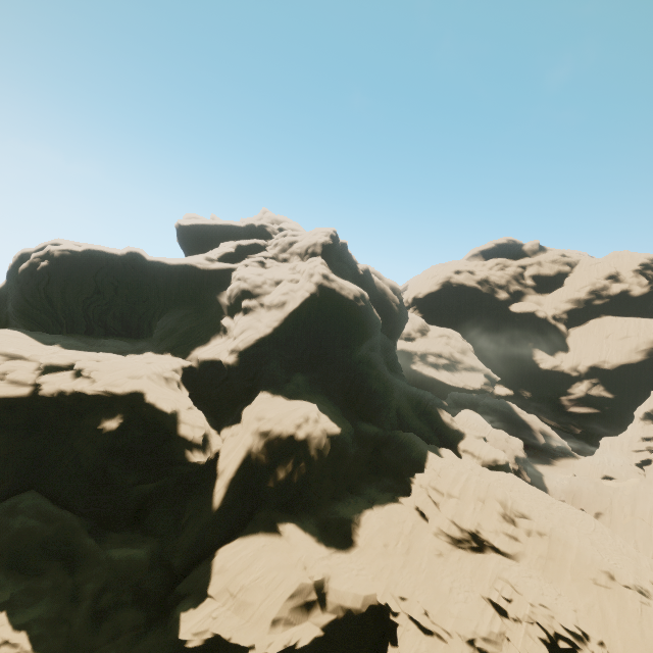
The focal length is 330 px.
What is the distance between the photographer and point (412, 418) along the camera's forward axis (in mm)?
47531

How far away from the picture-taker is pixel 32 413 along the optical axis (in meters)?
25.4

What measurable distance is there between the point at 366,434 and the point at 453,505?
11539 mm

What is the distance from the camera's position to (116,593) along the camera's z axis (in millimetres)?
20234

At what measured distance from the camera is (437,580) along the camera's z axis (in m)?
21.4

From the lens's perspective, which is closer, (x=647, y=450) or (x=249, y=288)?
(x=249, y=288)

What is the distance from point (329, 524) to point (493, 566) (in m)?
11.6

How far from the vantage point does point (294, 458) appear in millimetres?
27203

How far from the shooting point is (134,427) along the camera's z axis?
946 inches

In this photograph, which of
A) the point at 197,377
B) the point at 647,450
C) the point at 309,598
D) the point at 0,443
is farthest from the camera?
the point at 647,450

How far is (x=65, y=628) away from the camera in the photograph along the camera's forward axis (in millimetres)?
17766

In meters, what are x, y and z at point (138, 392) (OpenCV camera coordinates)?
(-14.37, 5.02, 24.92)

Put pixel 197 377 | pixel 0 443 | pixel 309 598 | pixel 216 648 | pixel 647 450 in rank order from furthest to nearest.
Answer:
1. pixel 647 450
2. pixel 197 377
3. pixel 0 443
4. pixel 309 598
5. pixel 216 648

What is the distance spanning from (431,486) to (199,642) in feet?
64.3

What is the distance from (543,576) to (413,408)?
95.4 ft

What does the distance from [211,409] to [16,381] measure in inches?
621

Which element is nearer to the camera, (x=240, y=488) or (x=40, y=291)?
(x=240, y=488)

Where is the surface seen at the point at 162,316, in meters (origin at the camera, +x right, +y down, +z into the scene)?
(-22.51, -1.33, 44.88)

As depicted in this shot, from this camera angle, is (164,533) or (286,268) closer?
(164,533)

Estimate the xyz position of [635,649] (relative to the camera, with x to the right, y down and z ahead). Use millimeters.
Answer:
(16336, 17092, 17281)

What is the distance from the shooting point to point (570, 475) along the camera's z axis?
217ft

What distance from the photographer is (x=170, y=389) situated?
95.6 ft

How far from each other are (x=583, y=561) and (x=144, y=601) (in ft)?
95.3
